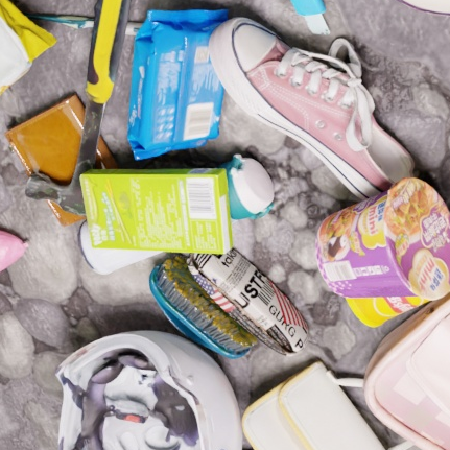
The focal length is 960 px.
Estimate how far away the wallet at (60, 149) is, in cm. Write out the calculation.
Edge pixels: (26, 120), (82, 218)
Real size parallel to the image plane: about 12.7 cm
Size in pixels = sqrt((82 - 26)^2 + (218 - 120)^2) = 113 px
Depth = focal length * real size / size in pixels = 960 * 12.7 / 113 = 107.9 cm
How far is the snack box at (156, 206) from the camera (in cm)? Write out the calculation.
Edge pixels: (84, 213), (229, 212)
Real size parallel to the image plane: about 14.9 cm
Size in pixels = sqrt((229 - 84)^2 + (213 - 212)^2) = 145 px
Depth = focal length * real size / size in pixels = 960 * 14.9 / 145 = 98.6 cm
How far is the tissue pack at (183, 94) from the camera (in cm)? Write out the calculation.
Edge pixels: (181, 10), (173, 151)
Real size parallel to the image plane: about 14.0 cm
Size in pixels = sqrt((181 - 173)^2 + (151 - 10)^2) = 141 px
Depth = focal length * real size / size in pixels = 960 * 14.0 / 141 = 95.3 cm
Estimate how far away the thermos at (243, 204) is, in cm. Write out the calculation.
Edge pixels: (82, 252), (270, 177)
Real size parallel to the image plane: about 22.0 cm
Size in pixels = sqrt((270 - 82)^2 + (252 - 177)^2) = 202 px
Depth = focal length * real size / size in pixels = 960 * 22.0 / 202 = 104.6 cm
